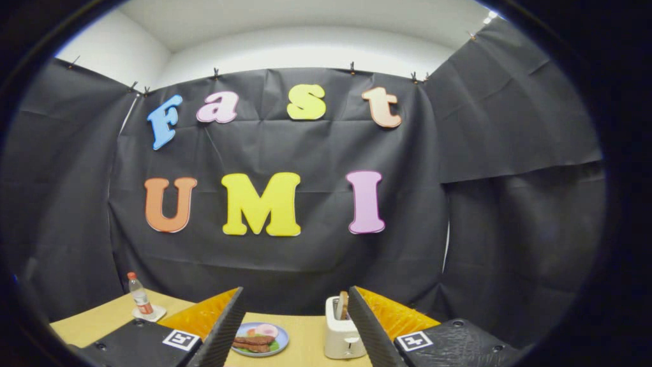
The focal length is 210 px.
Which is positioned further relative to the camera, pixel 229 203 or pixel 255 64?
pixel 255 64

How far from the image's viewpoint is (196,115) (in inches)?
34.61

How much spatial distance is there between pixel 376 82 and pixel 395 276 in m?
1.19

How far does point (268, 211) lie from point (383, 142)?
647 millimetres

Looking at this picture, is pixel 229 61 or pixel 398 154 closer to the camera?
pixel 398 154

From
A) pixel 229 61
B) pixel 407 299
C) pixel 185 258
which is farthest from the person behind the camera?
pixel 229 61

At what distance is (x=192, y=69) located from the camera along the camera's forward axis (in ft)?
3.16

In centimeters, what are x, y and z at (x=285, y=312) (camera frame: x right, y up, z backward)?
(-16.2, -64.9, -72.2)

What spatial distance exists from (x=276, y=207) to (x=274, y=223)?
0.07 metres

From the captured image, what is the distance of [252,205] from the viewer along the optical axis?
2.704ft

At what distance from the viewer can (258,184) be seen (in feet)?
2.78

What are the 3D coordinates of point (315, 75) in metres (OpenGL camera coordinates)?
(-0.037, 0.706, -1.014)

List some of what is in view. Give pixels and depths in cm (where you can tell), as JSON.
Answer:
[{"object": "bottle", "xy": [140, 295]}, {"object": "white toaster", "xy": [342, 336], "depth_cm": 35.1}, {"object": "black cloth wall", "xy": [295, 255], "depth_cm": 79.1}, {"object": "wooden table", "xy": [295, 360]}]

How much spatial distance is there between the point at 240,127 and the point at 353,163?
1.840 ft

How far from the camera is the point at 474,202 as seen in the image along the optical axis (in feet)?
2.33

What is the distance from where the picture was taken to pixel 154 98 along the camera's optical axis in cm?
85.9

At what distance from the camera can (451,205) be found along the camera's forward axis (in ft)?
2.83

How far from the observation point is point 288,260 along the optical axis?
0.78 meters
